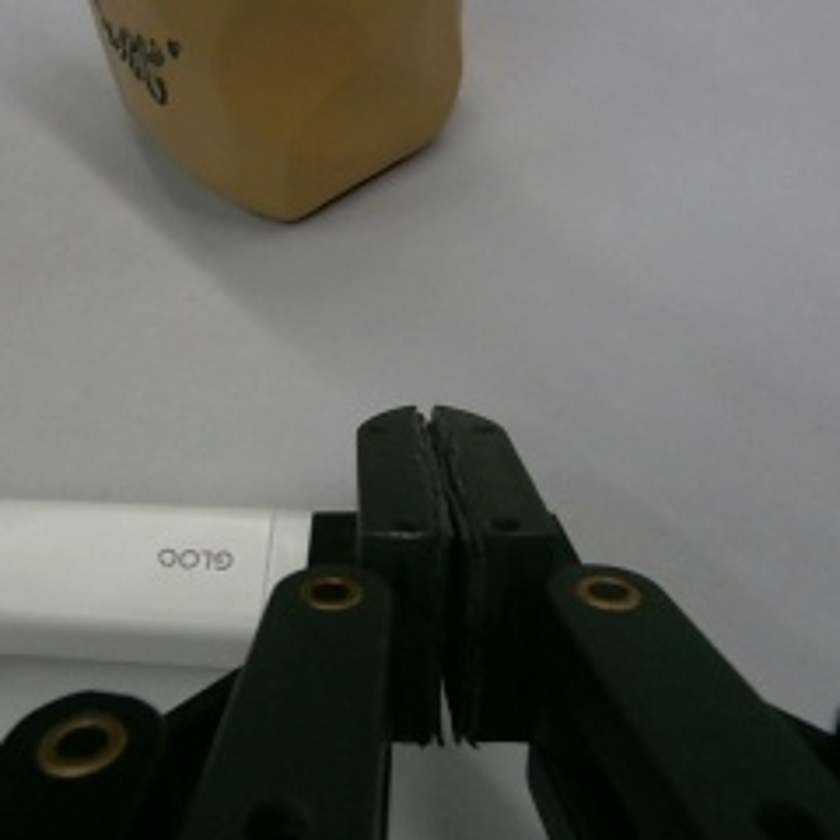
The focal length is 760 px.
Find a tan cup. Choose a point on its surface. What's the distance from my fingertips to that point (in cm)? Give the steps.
Where the fingertips would meet: pixel (419, 463), depth ≈ 11.2 cm
Tan cup: pixel (274, 96), depth ≈ 13.6 cm
Forward = object depth - fingertip depth = 13.6 - 11.2 = 2.4 cm
Right of the fingertips ≈ -2.4 cm
Down from the fingertips ≈ -6.4 cm
Total distance = sqrt(forward^2 + right^2 + down^2) = sqrt(2.4^2 + (-2.4)^2 + (-6.4)^2) = 7.2 cm
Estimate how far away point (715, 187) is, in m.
0.17
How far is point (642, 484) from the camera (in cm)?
12.8
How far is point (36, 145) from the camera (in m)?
0.18
